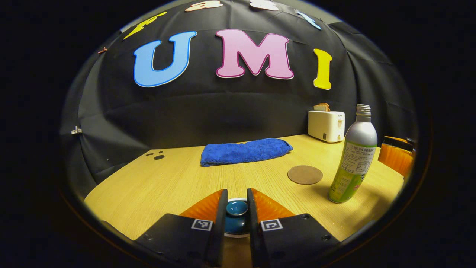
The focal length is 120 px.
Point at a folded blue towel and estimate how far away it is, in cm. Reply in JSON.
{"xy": [245, 151], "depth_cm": 42.9}
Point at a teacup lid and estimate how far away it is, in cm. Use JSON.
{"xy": [237, 208], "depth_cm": 10.2}
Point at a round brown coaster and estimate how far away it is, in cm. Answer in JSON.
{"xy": [305, 174], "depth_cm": 26.6}
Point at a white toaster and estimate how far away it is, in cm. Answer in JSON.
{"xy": [326, 125], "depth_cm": 45.6}
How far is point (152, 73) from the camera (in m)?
0.35
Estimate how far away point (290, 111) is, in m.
0.55
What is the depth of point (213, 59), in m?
0.40
